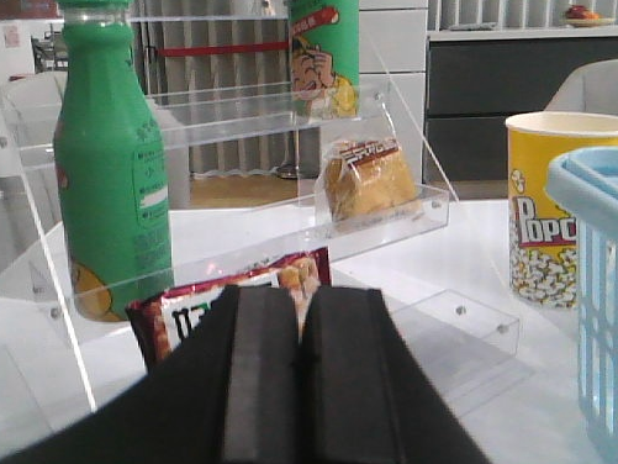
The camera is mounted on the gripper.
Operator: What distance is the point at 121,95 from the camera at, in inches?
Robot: Maybe 14.0 inches.
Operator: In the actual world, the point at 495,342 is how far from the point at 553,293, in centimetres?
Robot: It's about 9.9 centimetres.
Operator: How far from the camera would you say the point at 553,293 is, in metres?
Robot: 0.602 metres from the camera.
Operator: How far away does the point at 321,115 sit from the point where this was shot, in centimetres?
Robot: It's about 54.1 centimetres away.
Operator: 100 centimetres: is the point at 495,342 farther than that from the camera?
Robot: Nope.
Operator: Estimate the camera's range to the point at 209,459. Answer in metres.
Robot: Somewhere near 0.070 metres.
